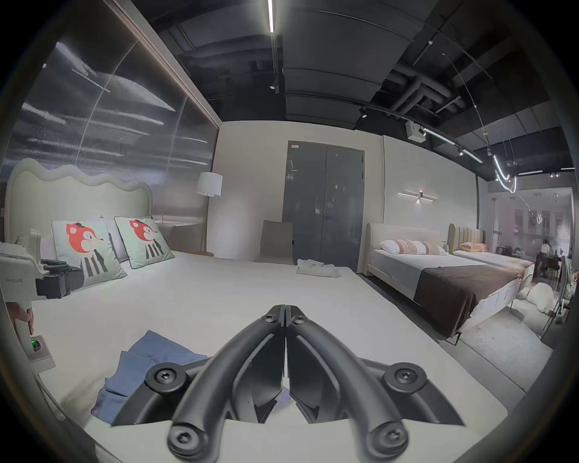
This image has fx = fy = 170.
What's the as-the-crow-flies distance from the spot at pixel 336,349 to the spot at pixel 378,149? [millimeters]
3733
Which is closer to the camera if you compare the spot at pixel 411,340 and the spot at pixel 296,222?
spot at pixel 411,340
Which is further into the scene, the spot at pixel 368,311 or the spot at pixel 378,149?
spot at pixel 378,149
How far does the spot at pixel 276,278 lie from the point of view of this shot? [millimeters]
1010
